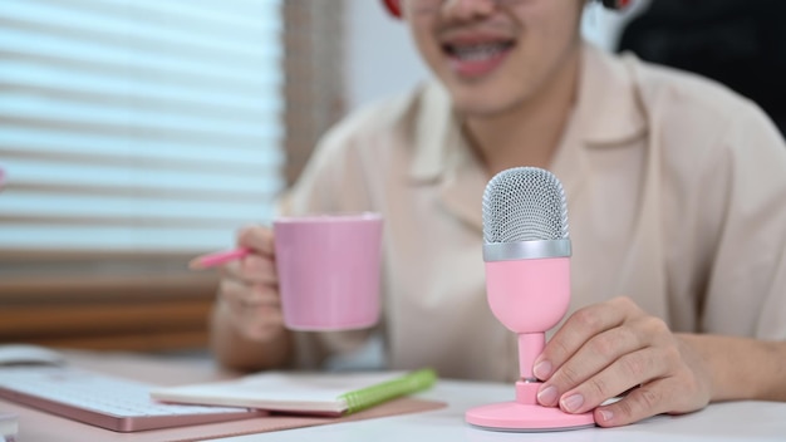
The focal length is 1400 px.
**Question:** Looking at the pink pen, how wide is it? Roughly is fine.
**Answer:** Just about 1 centimetre.

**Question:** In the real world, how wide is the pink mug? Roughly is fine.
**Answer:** Around 9 centimetres across.

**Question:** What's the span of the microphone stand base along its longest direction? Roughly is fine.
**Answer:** About 8 centimetres, I think.

